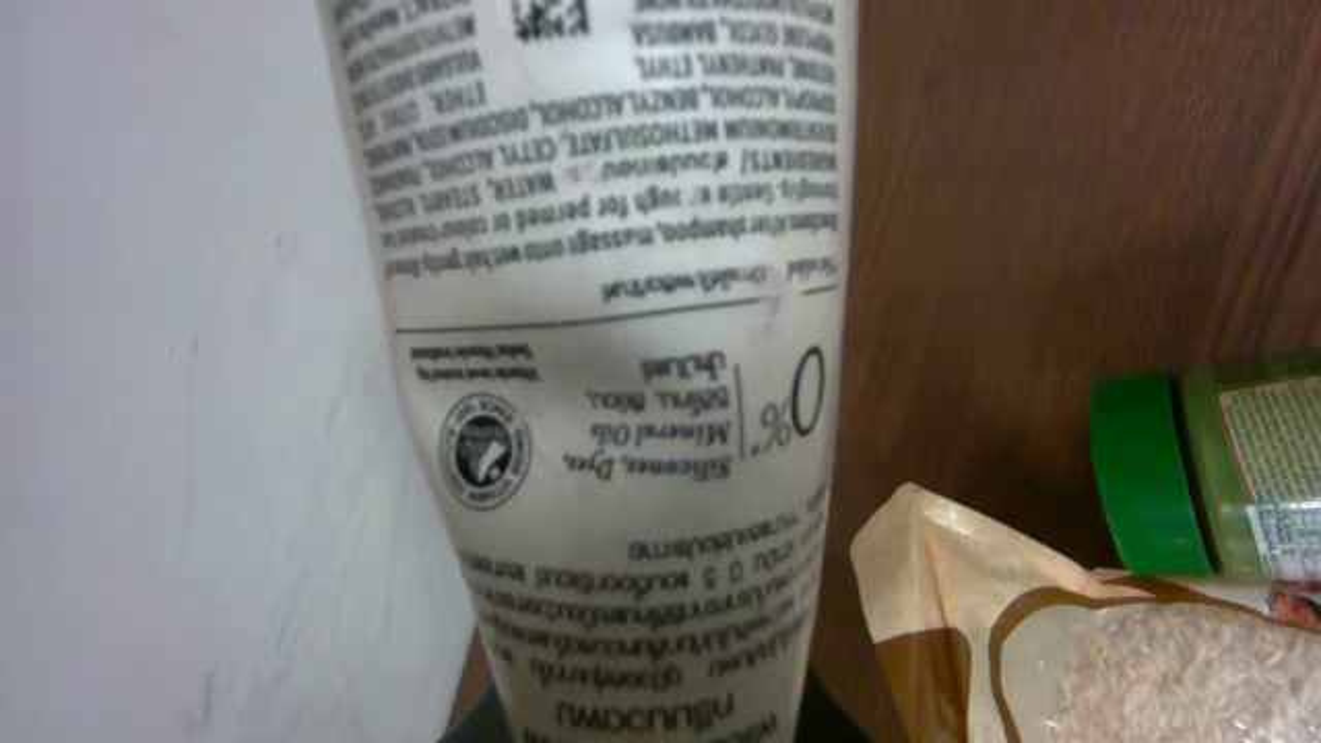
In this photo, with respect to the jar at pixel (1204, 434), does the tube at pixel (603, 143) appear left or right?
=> Left.
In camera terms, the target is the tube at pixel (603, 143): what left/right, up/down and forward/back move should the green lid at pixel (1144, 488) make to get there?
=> 14.7 centimetres left / 4.9 centimetres up / 15.4 centimetres back.
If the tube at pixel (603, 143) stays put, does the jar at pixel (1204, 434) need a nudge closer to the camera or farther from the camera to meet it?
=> Closer.
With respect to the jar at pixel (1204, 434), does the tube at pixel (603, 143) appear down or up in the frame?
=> Up.
